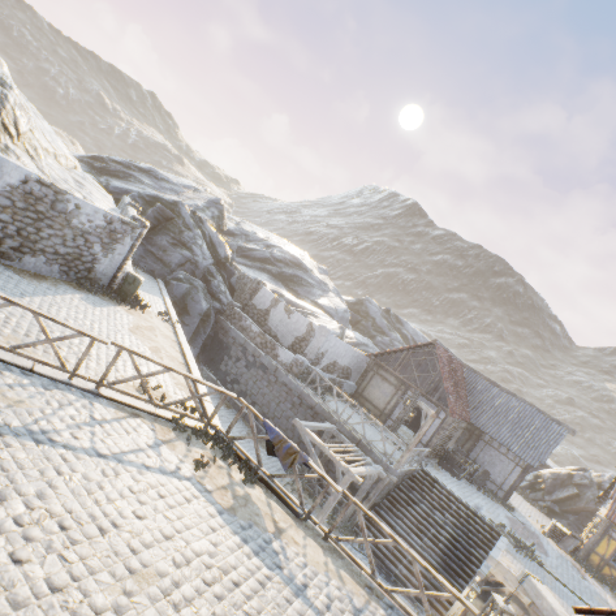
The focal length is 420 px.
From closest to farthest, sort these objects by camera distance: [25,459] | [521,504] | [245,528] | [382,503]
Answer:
[25,459]
[245,528]
[382,503]
[521,504]

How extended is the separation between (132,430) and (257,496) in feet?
10.4

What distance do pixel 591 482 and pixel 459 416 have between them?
16.7 metres

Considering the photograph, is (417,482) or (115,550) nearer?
(115,550)

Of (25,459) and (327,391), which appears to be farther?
(327,391)

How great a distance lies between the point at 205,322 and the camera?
2510 centimetres

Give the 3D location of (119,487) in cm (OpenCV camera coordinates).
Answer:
(-325, 310, 699)

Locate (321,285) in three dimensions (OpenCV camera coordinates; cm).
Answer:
(120, -207, 4059)

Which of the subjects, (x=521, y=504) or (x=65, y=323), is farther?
(x=521, y=504)

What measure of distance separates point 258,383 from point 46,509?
17.3 metres

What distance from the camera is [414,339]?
45.9m

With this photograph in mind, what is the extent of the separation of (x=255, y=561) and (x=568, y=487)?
33541 mm

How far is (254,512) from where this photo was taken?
8.79 metres

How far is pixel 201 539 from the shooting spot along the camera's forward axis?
7063 mm

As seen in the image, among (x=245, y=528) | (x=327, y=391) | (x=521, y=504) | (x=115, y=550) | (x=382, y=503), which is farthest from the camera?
(x=521, y=504)

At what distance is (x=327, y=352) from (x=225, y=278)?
29.2 feet

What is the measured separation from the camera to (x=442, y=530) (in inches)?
740

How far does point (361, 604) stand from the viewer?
26.7ft

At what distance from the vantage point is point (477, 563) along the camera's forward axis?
1776cm

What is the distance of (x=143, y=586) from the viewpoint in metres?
5.57

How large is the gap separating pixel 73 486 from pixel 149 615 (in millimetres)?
2324

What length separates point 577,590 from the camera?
1823 centimetres

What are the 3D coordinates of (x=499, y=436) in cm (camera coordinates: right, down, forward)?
(1180, 803, 2617)
